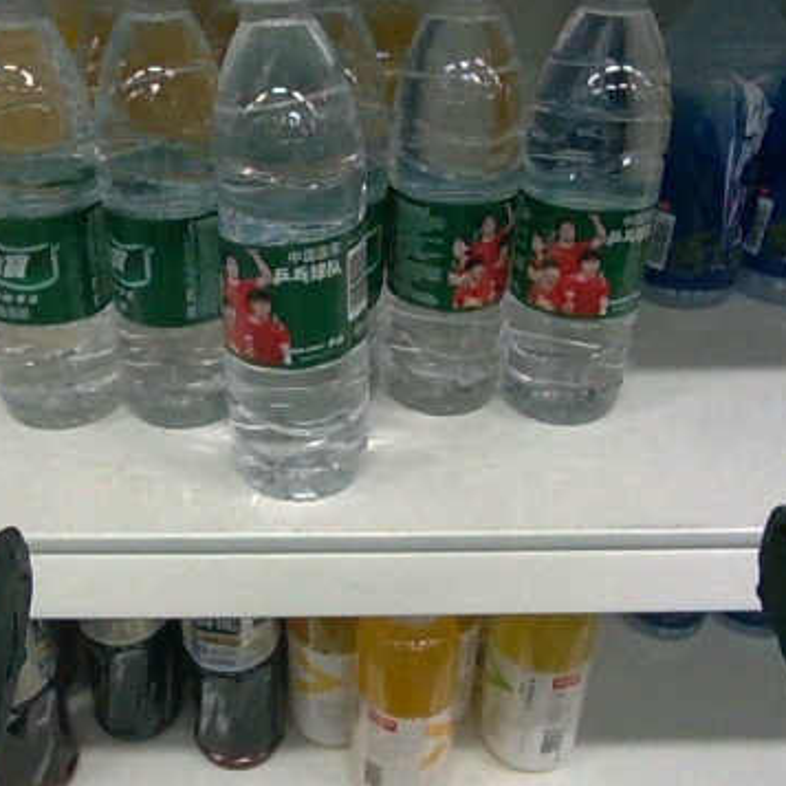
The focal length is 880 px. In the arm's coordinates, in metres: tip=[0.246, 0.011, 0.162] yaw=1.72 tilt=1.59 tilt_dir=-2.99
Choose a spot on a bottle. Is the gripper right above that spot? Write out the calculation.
Bottle: pixel (593, 155)
Where the gripper would land: below the image
Error right in the image ~ 0.111 m
Error up in the image ~ 0.298 m
Image right, in the arm's axes = (cos(yaw), sin(yaw)) = (cos(1.72), sin(1.72)) = (-0.149, 0.989)
Image up, in the arm's axes = (-sin(yaw), cos(yaw)) = (-0.989, -0.149)
Move = error right * image right + error up * image up = 0.111 * (-0.149, 0.989) + 0.298 * (-0.989, -0.149) = (-0.311, 0.065) m
New position = tip + move = (0.246, 0.011) + (-0.311, 0.065) = (-0.065, 0.076) m
Length of the move = sqrt((-0.311)**2 + 0.065**2) = 0.318 m
Lined up (within 0.02 m)? 0.318 >= 0.02, so no
